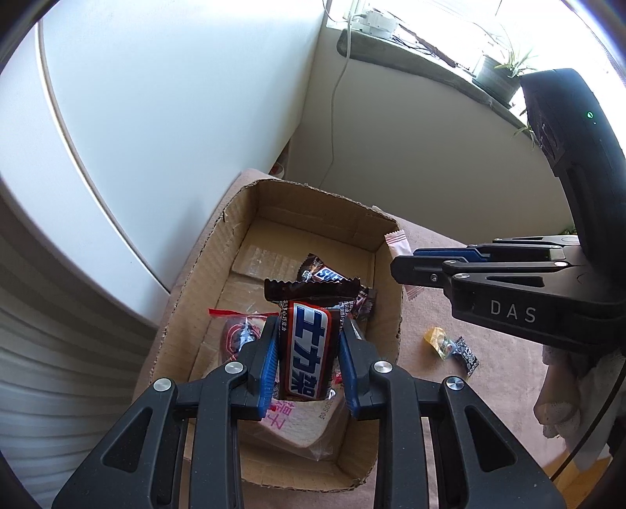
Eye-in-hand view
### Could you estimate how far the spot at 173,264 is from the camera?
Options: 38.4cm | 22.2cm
22.2cm

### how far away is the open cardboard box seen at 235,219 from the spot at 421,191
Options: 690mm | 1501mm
690mm

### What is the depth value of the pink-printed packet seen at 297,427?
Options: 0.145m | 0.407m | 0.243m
0.145m

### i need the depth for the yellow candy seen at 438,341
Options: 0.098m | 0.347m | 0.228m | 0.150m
0.228m

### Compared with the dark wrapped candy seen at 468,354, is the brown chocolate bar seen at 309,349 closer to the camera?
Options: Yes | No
Yes

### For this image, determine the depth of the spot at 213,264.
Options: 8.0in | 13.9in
8.0in

